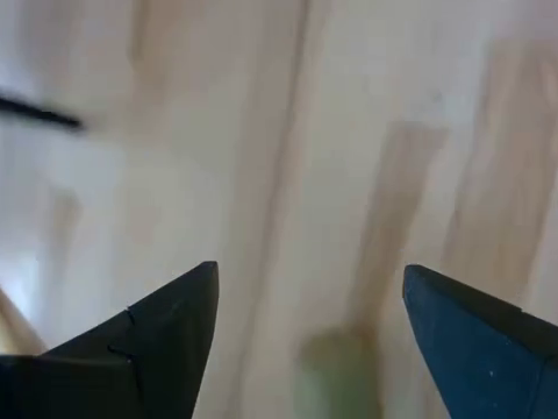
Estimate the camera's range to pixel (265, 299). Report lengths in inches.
9.0 inches from the camera.

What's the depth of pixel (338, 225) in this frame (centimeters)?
Looks like 21.7 centimeters.

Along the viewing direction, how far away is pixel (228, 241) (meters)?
Depth: 0.235 meters.

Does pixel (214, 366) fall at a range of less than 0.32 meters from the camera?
Yes.

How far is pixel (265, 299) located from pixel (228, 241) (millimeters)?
Close to 42 millimeters.

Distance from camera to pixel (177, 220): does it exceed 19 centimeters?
Yes.

